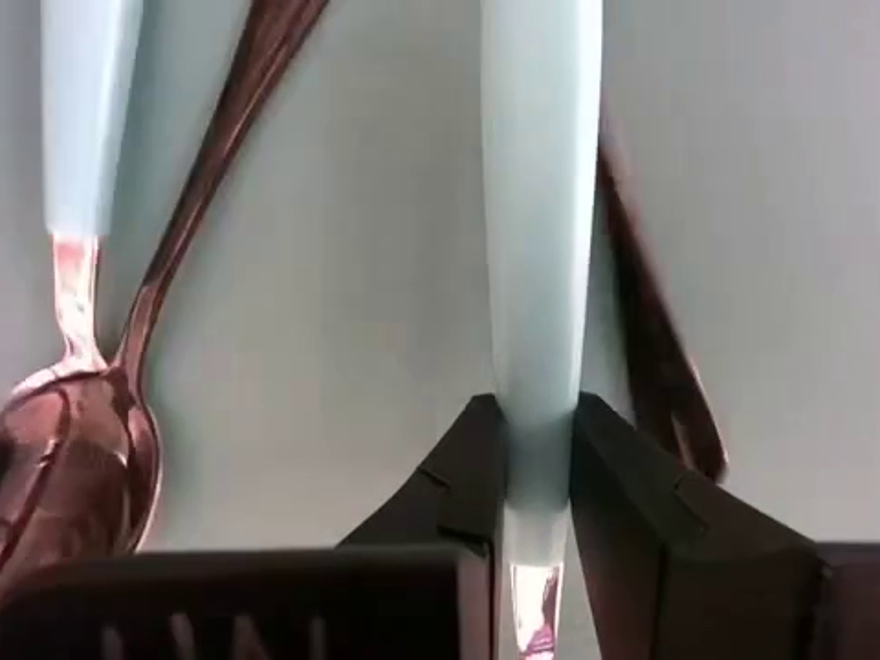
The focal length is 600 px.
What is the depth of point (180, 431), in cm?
14.0
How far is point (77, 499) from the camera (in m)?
0.117
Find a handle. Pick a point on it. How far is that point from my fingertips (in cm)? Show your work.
Where the fingertips would meet: at (548, 430), depth ~ 10.9 cm
Handle: at (74, 184), depth ~ 11.8 cm
Ahead = object depth - fingertip depth = 11.8 - 10.9 = 0.9 cm
Right of the fingertips ~ -9.4 cm
Down from the fingertips ~ -4.7 cm
Straight-line distance = sqrt(ahead**2 + right**2 + down**2) = sqrt(0.9**2 + (-9.4)**2 + (-4.7)**2) = 10.5 cm
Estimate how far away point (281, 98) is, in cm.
12.6
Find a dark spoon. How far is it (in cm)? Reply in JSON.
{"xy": [57, 484], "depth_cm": 11.6}
